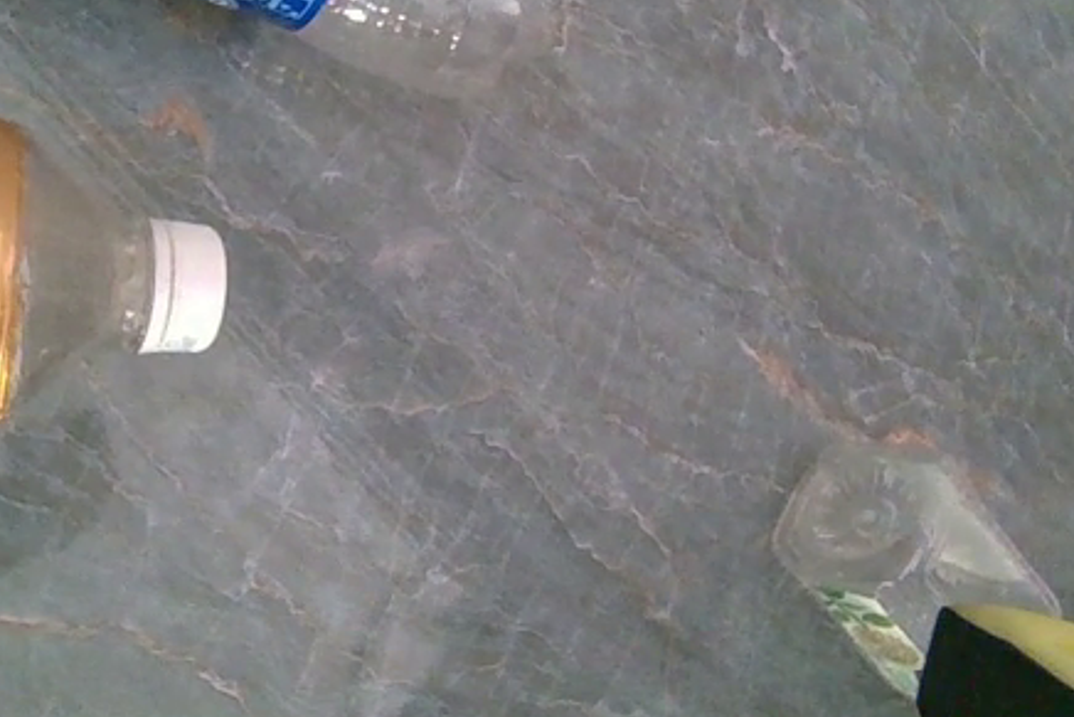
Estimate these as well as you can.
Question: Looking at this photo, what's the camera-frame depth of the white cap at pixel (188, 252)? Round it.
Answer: around 8 inches

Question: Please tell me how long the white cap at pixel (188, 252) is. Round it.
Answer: around 1 inch

